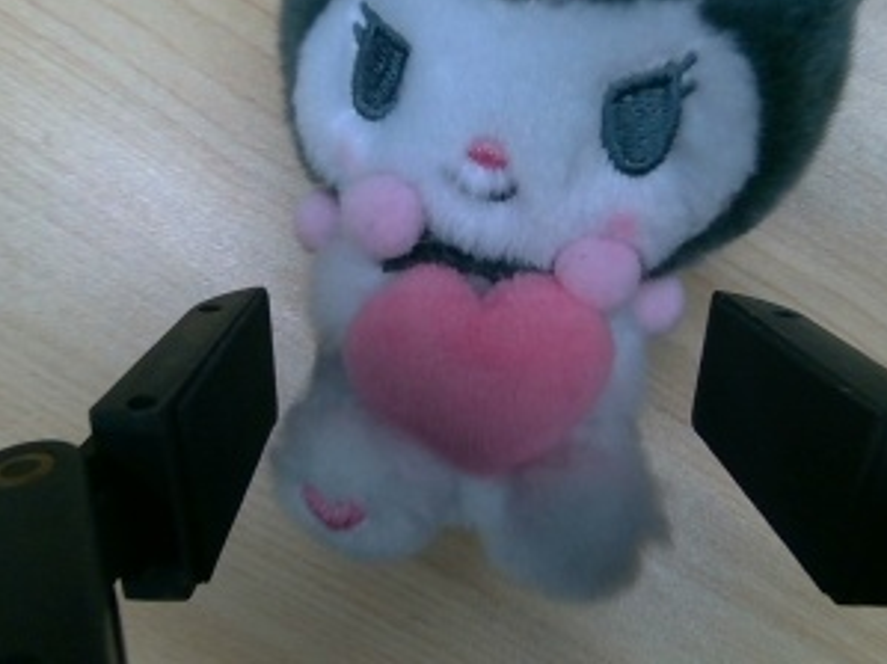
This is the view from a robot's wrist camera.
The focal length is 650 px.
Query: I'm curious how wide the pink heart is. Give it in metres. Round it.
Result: Approx. 0.03 m
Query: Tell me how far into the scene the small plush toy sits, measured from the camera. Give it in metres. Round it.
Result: Approx. 0.07 m
